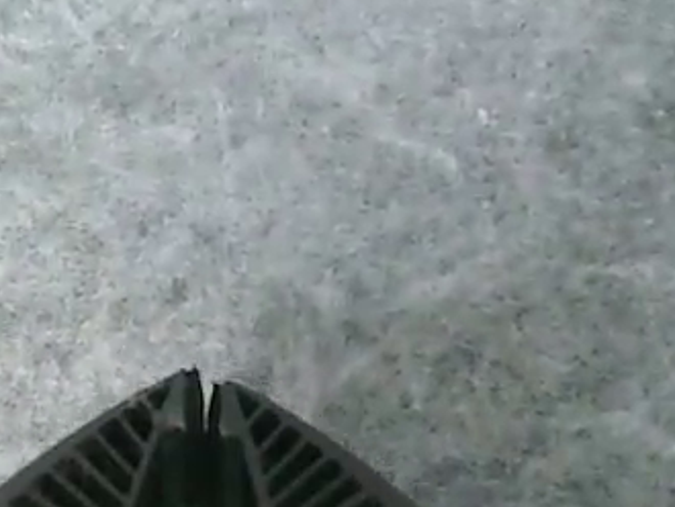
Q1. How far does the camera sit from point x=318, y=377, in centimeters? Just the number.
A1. 15

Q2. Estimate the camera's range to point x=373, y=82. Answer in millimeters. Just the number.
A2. 168

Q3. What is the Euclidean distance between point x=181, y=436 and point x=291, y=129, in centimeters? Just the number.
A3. 7

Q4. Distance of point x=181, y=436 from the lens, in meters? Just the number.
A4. 0.12

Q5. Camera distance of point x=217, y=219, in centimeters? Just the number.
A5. 16

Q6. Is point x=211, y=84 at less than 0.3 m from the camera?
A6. yes

